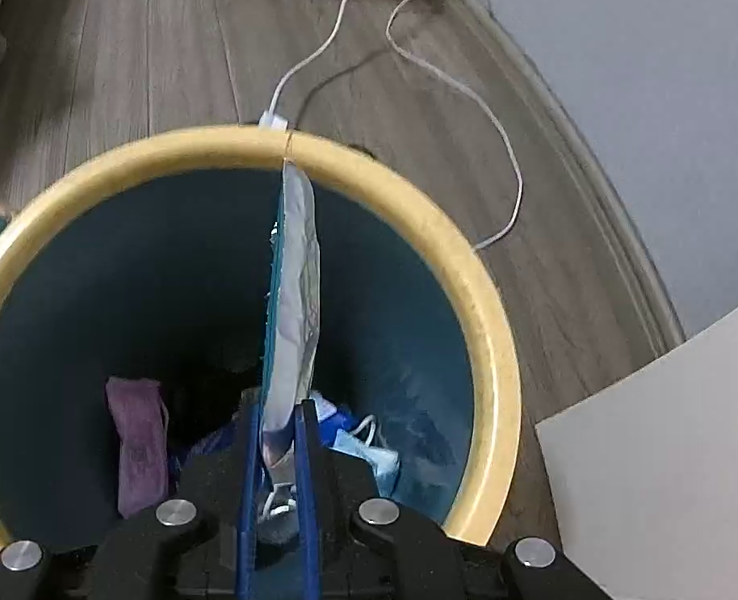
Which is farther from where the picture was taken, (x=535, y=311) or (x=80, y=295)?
(x=535, y=311)

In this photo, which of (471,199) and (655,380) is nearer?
(655,380)

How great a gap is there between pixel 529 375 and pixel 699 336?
0.256 meters

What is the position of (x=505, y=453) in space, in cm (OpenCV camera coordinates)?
(5.7, 6.1, 19.0)

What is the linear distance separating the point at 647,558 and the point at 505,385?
0.749 ft

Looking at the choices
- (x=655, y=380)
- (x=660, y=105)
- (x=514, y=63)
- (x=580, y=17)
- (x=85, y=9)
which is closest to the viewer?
(x=655, y=380)

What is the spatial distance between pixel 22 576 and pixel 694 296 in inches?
20.91

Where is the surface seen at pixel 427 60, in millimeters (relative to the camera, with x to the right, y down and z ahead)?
(99, -351, 678)

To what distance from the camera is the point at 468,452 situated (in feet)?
0.663

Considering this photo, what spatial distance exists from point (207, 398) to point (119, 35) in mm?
644

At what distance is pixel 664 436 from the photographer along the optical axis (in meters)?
0.275

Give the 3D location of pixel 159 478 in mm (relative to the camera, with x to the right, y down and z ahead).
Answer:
(-144, 128, 313)

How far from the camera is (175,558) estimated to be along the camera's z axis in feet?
0.212

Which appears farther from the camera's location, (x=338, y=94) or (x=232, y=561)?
(x=338, y=94)

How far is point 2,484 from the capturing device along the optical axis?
16.7cm

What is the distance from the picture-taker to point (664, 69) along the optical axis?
1.250ft

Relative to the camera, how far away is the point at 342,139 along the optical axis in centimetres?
59.5

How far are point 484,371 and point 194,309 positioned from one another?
0.221 metres

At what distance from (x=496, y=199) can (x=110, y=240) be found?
1.494ft

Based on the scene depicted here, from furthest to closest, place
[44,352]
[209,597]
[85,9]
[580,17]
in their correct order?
[85,9]
[580,17]
[44,352]
[209,597]

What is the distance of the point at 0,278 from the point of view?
18.7 cm

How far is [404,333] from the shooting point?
27.9cm

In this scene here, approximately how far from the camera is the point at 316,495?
84 mm
